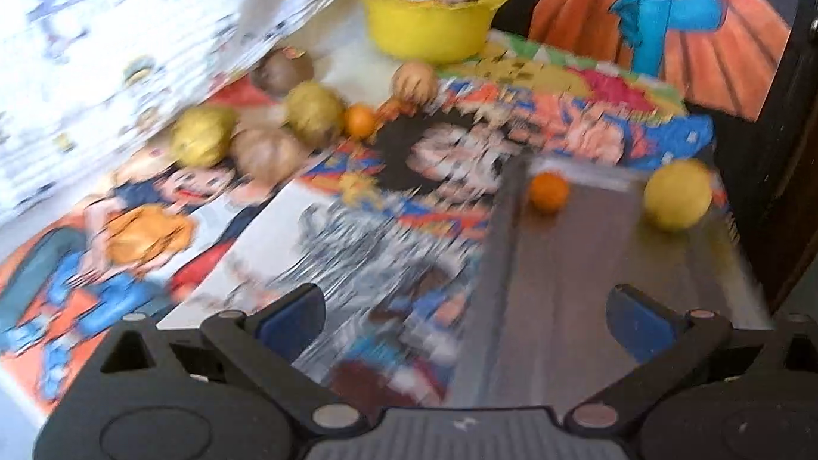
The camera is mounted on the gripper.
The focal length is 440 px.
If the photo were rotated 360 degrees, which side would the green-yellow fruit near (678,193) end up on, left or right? right
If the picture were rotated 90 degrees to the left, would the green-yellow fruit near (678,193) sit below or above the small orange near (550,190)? above
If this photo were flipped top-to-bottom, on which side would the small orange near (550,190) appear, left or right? right
